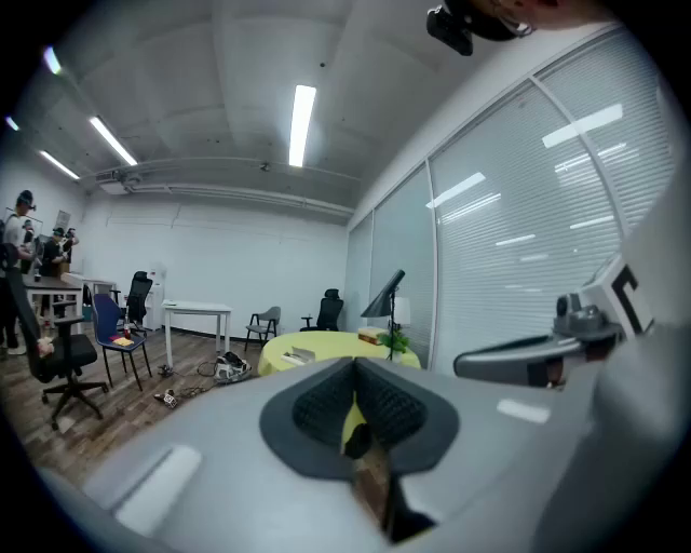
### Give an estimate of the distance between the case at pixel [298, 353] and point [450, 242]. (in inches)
around 47.7 inches

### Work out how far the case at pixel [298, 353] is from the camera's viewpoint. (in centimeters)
around 80.9 centimeters

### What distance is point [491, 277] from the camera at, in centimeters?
around 72.8 centimeters

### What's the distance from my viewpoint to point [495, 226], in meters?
around 0.715 meters

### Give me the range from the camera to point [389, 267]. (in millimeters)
around 1770 millimeters

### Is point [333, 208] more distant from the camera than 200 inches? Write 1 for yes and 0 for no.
0

